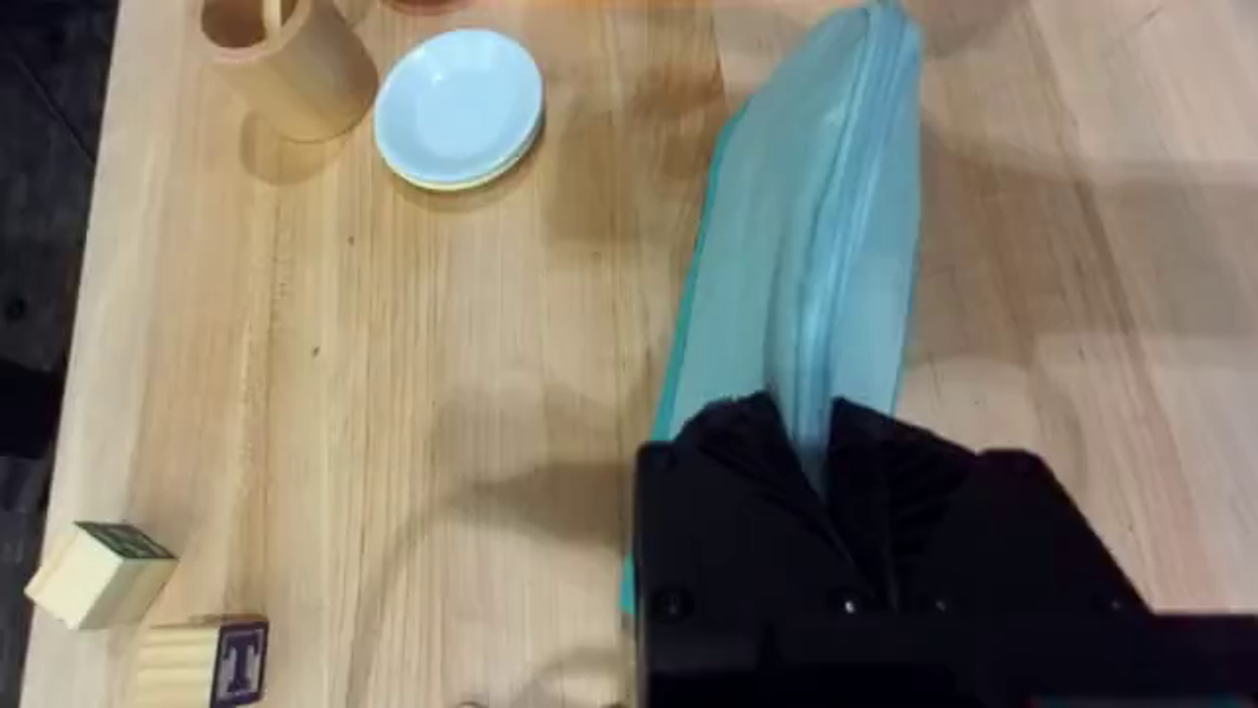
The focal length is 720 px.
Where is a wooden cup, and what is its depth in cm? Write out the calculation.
Pixel: (299, 69)
Opposite edges: (221, 70), (374, 70)
Size in the image = 374 - 221 = 153 px
True size ≈ 6.8 cm
Distance = focal length · true size / size in the image = 720 · 6.8 / 153 = 32.0 cm
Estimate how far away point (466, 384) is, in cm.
29.9
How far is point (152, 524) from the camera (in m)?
0.302
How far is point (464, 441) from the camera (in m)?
0.293
